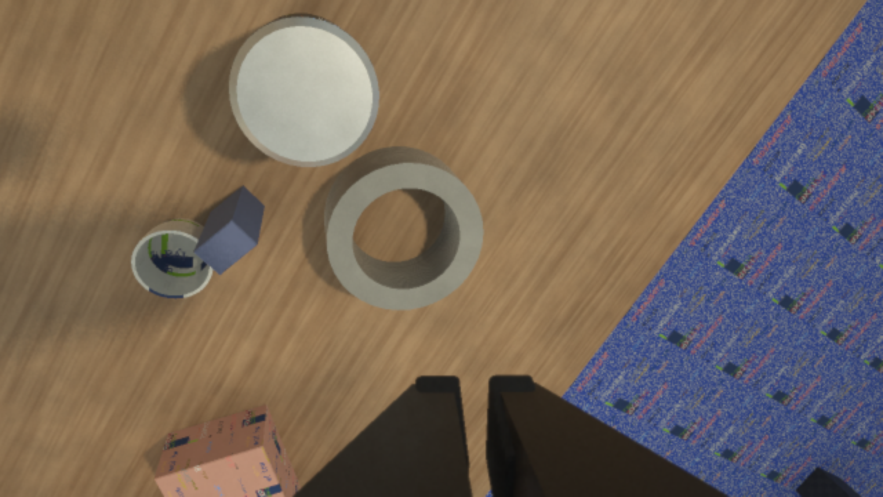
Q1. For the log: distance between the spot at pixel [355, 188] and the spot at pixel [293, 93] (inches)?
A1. 3.9

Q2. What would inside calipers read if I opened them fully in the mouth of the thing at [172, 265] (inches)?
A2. 1.8

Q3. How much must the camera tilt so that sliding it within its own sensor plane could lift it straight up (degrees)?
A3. 63

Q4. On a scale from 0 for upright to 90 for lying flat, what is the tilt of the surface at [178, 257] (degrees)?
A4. 90

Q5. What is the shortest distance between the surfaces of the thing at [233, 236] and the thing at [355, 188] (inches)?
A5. 1.7

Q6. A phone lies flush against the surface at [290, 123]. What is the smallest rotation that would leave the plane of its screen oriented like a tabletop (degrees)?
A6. 0

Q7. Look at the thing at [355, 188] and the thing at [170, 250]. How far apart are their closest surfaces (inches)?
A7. 3.0

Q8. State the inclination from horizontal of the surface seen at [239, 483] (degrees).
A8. 0

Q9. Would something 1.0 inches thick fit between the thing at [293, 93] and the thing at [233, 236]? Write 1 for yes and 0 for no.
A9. 1

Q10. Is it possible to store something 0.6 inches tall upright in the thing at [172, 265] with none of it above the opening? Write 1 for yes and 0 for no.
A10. 1

